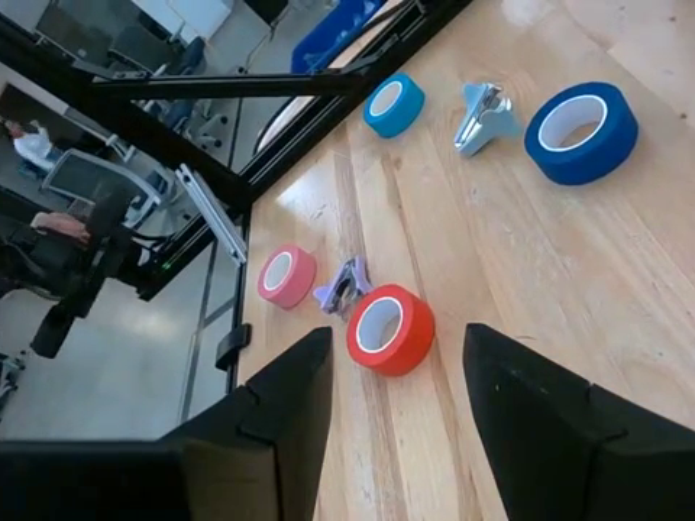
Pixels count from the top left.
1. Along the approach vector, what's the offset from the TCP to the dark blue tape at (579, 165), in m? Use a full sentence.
Counting only the direction the gripper points, the dark blue tape at (579, 165) is ahead of the jaw tips by 0.186 meters.
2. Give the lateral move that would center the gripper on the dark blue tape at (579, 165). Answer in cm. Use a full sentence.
To line the gripper up with the dark blue tape at (579, 165), it needs to move 12.5 centimeters right.
